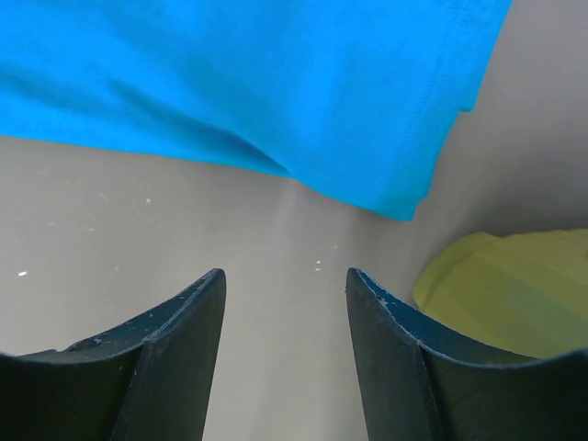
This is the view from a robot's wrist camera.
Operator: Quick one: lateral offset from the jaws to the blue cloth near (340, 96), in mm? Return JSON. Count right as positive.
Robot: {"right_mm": 29}
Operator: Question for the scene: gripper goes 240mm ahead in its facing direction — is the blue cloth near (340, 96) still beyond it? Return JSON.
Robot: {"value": false}
